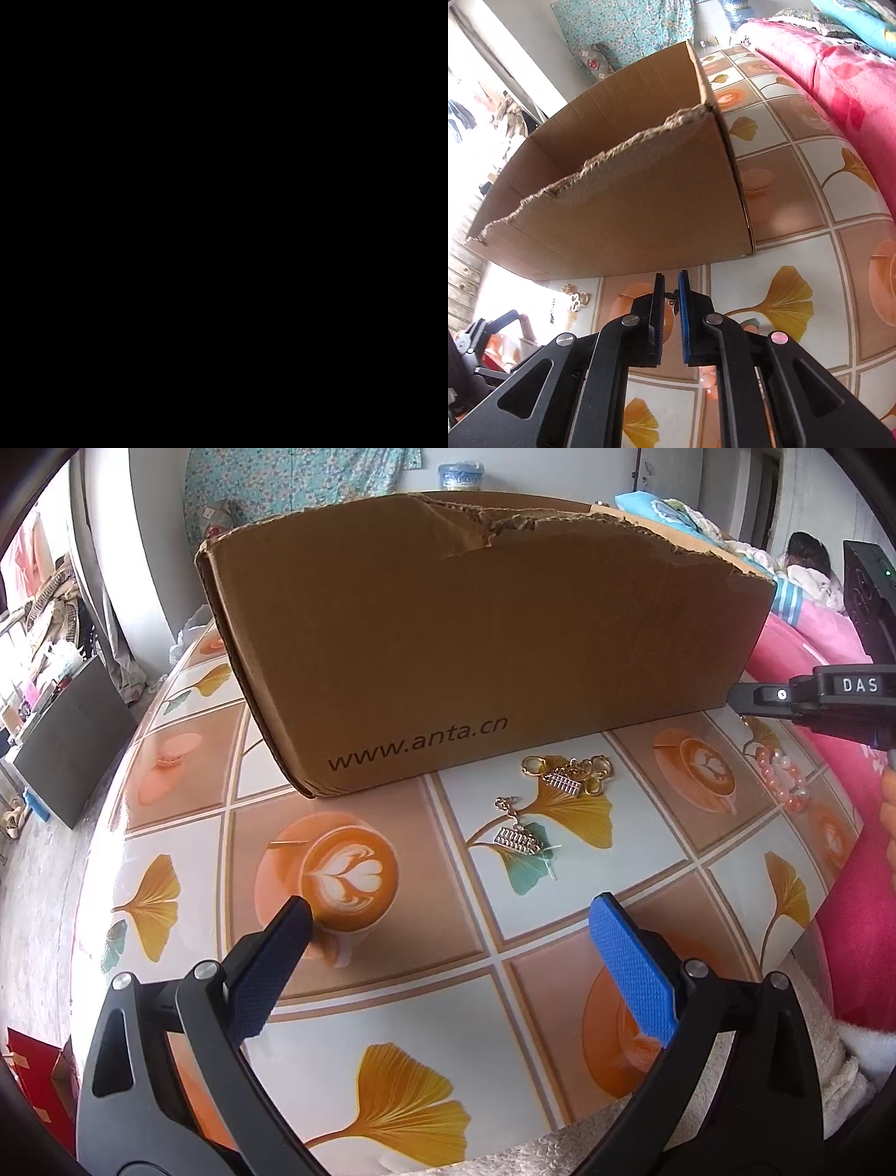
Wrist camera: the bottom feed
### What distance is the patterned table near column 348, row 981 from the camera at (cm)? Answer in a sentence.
In camera coordinates, the patterned table near column 348, row 981 has a depth of 10.3 cm.

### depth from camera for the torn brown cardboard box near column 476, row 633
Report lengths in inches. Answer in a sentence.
The camera is separated from the torn brown cardboard box near column 476, row 633 by 4.1 in.

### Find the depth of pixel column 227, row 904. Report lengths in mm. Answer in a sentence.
The distance from the camera to pixel column 227, row 904 is 117 mm.

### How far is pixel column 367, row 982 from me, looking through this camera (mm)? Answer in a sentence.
Along the camera's viewing axis, pixel column 367, row 982 is 103 mm out.

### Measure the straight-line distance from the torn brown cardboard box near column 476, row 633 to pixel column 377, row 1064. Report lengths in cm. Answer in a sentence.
The Euclidean distance from the torn brown cardboard box near column 476, row 633 to pixel column 377, row 1064 measures 14.5 cm.

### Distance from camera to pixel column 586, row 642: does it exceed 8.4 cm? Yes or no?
Yes.

